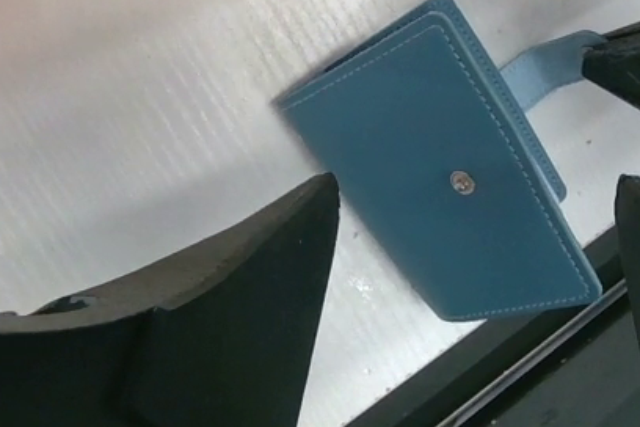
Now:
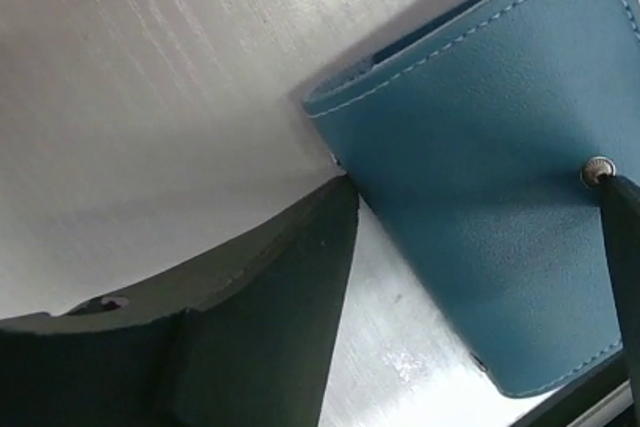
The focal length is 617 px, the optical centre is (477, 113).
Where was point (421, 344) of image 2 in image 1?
[375, 272]
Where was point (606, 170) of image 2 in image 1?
moved
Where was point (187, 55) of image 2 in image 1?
[208, 67]
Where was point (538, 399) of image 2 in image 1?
[473, 324]
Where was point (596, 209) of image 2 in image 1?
moved
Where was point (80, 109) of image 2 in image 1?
[144, 101]
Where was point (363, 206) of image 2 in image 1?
moved
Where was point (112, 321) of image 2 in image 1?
on the gripper
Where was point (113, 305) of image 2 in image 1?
on the gripper
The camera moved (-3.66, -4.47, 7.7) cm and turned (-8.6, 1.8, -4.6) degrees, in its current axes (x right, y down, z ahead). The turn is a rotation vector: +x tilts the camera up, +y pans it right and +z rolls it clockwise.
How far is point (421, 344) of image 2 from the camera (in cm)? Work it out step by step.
Same point in image 1: (375, 272)
Lens distortion: small
Without the rotation = (375, 272) rotated by (8.6, -1.8, 4.6) degrees = (349, 168)
Shift in y = 168 - 344 = -176 px
Pixels from centre = 168 - 113 = 55 px
Depth = (focal length × move down - pixels from centre × move ahead) / shift = (617 × (-4.47) - 55 × 7.7) / (-176) = (-2757.99 - 423.5) / (-176) = -3181.49 / (-176) = 18.1 cm
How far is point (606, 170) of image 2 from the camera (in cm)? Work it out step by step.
Same point in image 1: it moved, so can't triangulate
Depth by eye ≈ 16.1 cm
